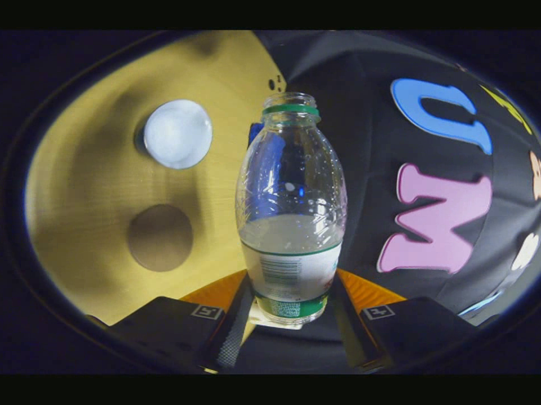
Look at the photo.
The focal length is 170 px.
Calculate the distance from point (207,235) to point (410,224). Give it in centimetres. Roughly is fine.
46 centimetres
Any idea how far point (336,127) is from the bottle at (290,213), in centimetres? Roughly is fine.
45 centimetres
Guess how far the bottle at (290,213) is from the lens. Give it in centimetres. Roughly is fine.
8 centimetres
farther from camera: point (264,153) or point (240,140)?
point (240,140)
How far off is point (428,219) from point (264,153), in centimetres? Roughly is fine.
46 centimetres
